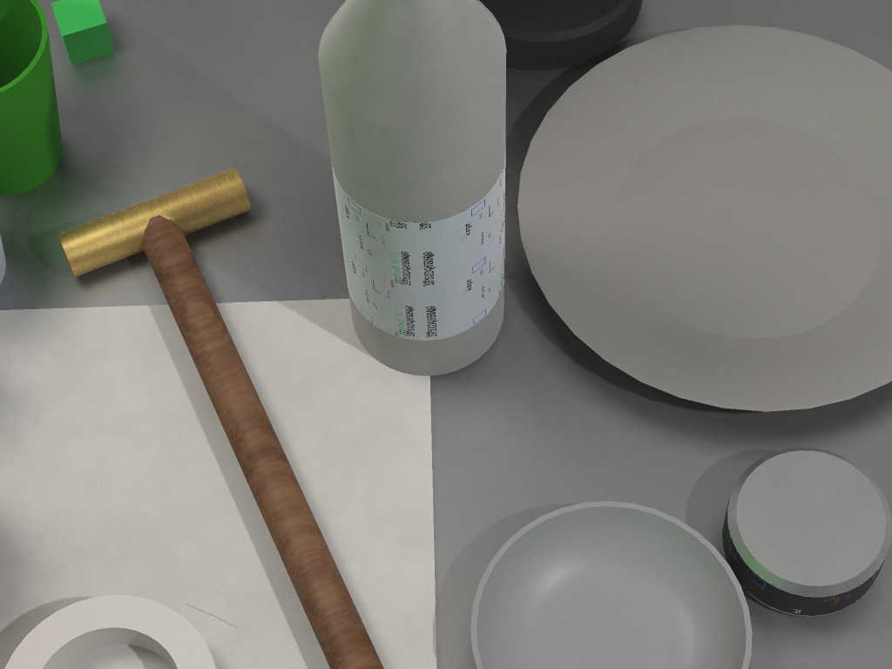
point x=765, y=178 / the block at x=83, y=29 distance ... 0.427 m
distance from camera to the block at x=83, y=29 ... 1.135 m
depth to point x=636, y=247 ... 1.073 m
